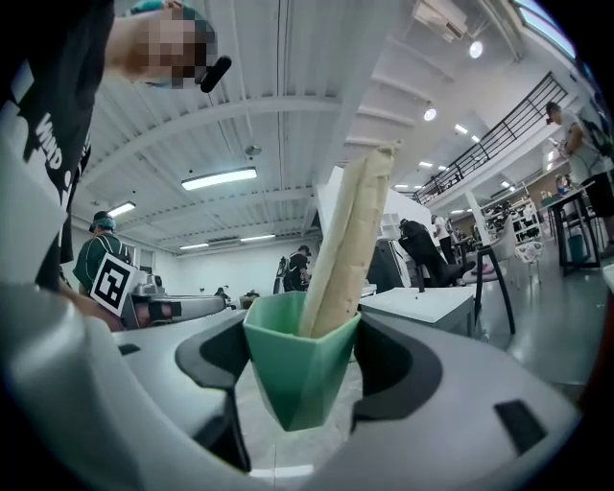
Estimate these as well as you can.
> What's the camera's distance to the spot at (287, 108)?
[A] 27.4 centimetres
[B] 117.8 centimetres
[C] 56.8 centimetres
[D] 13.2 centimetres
B
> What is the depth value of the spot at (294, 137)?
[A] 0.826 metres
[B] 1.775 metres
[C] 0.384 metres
B
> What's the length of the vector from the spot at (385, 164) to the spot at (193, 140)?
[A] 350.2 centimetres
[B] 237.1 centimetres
B
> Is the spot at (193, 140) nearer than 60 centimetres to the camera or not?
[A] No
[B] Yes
A
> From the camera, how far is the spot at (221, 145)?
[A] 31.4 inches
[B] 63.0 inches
B
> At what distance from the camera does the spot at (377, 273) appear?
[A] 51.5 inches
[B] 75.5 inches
B
